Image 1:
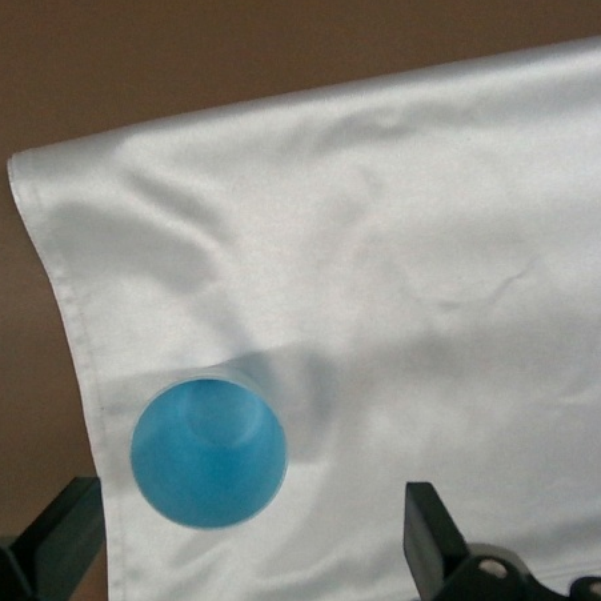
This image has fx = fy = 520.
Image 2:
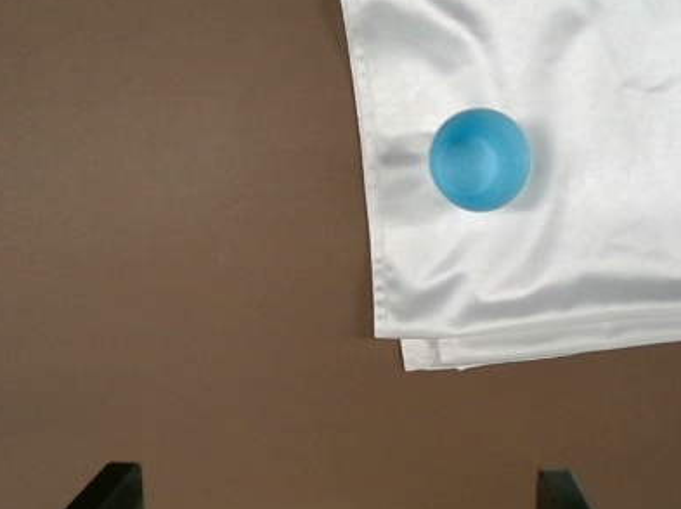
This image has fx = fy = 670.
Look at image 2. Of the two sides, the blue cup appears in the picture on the right.
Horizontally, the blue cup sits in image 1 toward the left.
